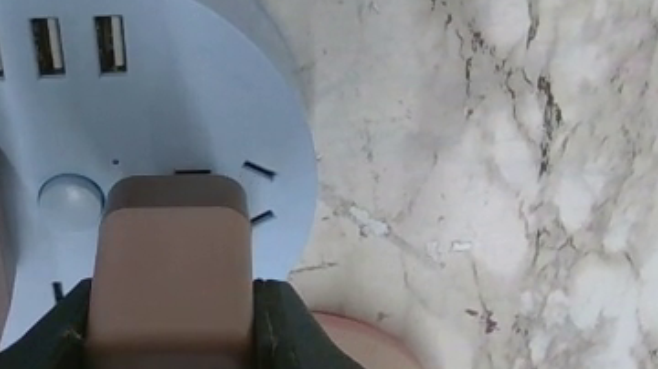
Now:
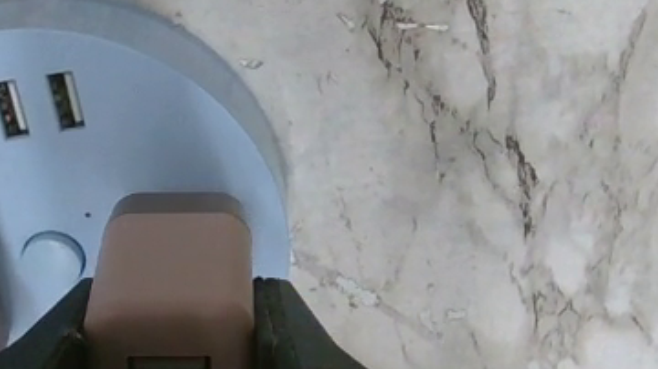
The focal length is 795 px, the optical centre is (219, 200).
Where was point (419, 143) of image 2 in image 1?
[452, 79]
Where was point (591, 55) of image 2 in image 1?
[637, 0]
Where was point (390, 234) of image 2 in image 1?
[409, 168]
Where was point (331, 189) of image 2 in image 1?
[357, 120]
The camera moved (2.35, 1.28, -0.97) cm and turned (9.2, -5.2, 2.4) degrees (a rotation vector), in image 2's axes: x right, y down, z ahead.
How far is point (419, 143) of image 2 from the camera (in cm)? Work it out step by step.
In image 1: (452, 79)
Lens distortion: small
Corrected for the turn = (452, 79) rotated by (-9.2, 5.2, -2.4) degrees = (527, 195)
Parallax in x = 527 - 419 = 108 px
Pixels from centre = 527 - 219 = 308 px
Depth = (focal length · move right - pixels from centre · move ahead) / parallax = (795 · 2.35 - 308 · (-0.97)) / 108 = (1868.25 - (-298.76)) / 108 = 2167.01 / 108 = 20.1 cm
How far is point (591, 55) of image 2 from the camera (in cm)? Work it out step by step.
In image 1: (637, 0)
Lens distortion: small
Corrected for the turn = (637, 0) rotated by (-9.2, 5.2, -2.4) degrees = (713, 106)
Parallax in x = 713 - 591 = 122 px
Pixels from centre = 713 - 219 = 494 px
Depth = (focal length · move right - pixels from centre · move ahead) / parallax = (795 · 2.35 - 494 · (-0.97)) / 122 = (1868.25 - (-479.18)) / 122 = 2347.43 / 122 = 19.2 cm
